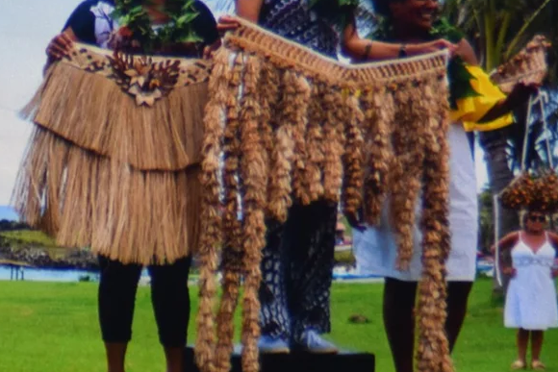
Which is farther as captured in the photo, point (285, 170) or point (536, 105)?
point (536, 105)

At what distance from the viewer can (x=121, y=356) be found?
331 cm

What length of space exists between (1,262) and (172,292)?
5966 millimetres

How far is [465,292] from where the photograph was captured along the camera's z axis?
383 centimetres

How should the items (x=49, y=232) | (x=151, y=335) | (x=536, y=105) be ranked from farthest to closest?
(x=536, y=105)
(x=151, y=335)
(x=49, y=232)

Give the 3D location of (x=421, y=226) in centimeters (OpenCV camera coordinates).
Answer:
(47, 13, 364)

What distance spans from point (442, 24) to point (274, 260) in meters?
1.03

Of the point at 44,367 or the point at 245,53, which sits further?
the point at 44,367

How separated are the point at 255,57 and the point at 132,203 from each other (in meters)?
0.59

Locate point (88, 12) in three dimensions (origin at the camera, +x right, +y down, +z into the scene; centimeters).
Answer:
(-60, -55, 342)

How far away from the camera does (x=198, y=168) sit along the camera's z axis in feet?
11.0

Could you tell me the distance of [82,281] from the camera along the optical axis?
1489 cm

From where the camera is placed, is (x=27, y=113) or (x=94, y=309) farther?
(x=94, y=309)

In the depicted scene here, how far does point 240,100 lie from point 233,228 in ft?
1.28

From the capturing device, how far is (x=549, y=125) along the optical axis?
62.0 ft

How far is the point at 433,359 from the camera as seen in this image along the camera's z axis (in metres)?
3.54

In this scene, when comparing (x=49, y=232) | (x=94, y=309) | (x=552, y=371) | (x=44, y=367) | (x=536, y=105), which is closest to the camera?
(x=49, y=232)

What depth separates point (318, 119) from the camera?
11.4ft

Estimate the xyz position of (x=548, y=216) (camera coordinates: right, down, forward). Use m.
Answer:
(2.13, 0.24, 8.74)

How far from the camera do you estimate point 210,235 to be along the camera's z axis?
3.25 metres

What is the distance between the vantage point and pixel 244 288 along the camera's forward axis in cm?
331

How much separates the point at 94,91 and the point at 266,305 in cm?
91

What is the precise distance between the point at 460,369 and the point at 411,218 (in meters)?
4.60
